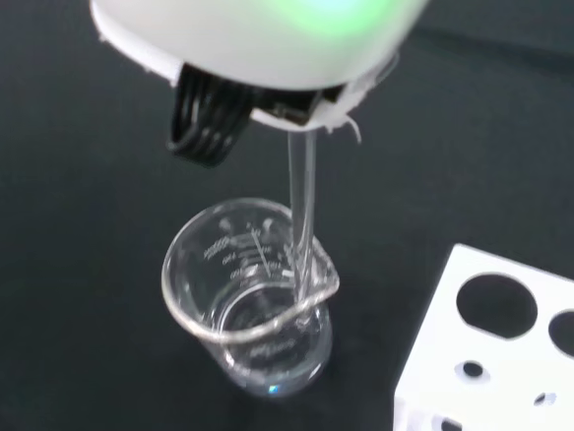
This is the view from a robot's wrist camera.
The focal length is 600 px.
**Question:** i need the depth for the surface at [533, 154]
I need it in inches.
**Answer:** 14.8

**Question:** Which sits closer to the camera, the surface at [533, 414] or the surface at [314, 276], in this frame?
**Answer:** surface at [533, 414]

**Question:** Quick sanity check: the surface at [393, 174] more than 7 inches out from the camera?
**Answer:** yep

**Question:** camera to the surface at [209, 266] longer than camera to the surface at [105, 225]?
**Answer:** nope

